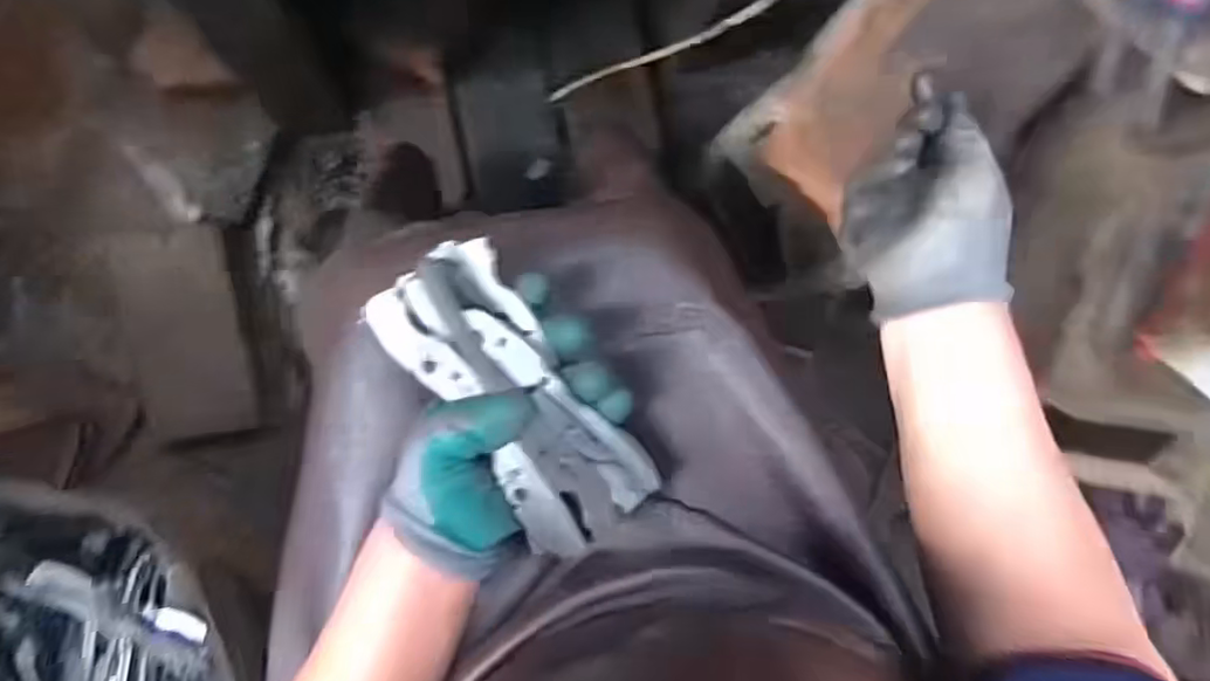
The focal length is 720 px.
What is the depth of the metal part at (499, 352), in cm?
38.4
